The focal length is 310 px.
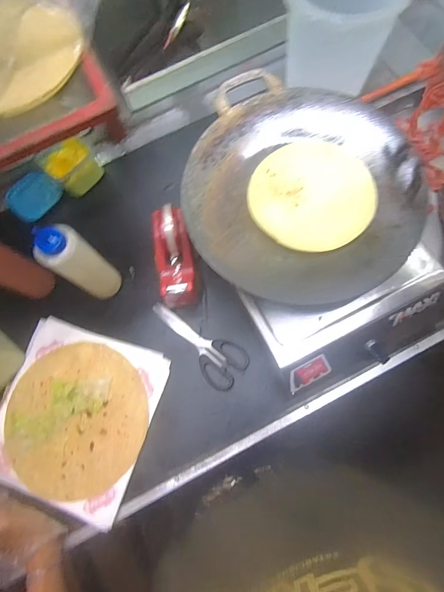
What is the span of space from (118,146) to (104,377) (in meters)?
0.50

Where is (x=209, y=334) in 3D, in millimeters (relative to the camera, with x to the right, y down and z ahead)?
(-23, 70, 572)

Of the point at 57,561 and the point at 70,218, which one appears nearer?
the point at 57,561

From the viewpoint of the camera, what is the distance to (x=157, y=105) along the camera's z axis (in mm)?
739

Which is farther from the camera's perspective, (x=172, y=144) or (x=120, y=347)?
(x=172, y=144)

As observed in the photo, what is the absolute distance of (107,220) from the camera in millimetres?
713

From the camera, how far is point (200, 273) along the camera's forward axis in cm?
59.4

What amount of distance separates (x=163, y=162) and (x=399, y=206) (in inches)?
19.88

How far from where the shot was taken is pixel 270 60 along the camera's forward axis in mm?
682

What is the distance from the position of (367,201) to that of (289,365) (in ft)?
0.85

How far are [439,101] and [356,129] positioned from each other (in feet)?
0.42

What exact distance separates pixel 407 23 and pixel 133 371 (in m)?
1.03

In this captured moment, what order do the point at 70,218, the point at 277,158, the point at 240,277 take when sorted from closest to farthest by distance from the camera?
1. the point at 240,277
2. the point at 277,158
3. the point at 70,218

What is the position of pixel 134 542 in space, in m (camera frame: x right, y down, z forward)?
(-0.132, 0.372, 0.473)

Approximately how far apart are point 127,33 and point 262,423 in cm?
144.8

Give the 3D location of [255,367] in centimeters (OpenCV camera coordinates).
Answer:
(5.9, 12.4, 54.8)

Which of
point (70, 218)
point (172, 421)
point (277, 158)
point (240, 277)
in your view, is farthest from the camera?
point (70, 218)

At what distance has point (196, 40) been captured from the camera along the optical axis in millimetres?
1321

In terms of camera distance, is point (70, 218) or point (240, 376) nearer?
point (240, 376)

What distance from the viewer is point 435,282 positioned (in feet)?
1.46

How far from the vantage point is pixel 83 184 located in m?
0.65

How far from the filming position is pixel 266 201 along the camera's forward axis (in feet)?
1.54

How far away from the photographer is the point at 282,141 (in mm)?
492
